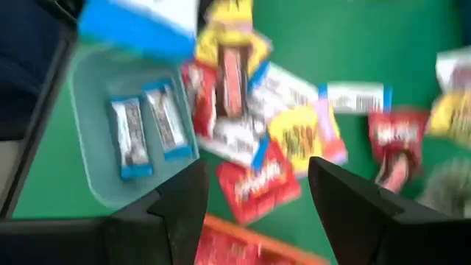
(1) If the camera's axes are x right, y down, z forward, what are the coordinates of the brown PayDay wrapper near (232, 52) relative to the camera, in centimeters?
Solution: (-0.1, -9.1, 27.4)
